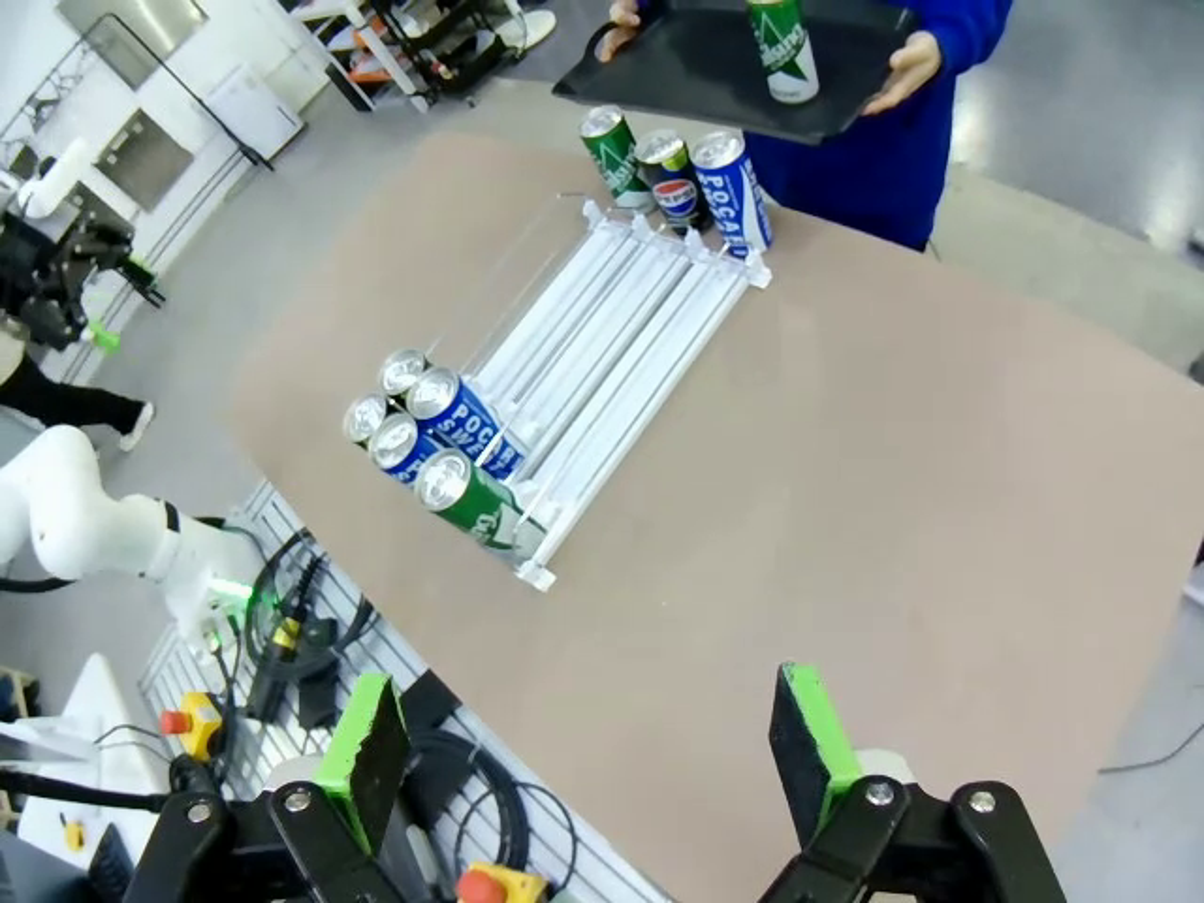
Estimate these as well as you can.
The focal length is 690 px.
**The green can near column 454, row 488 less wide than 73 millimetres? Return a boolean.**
true

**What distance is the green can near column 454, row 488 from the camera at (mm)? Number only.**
509

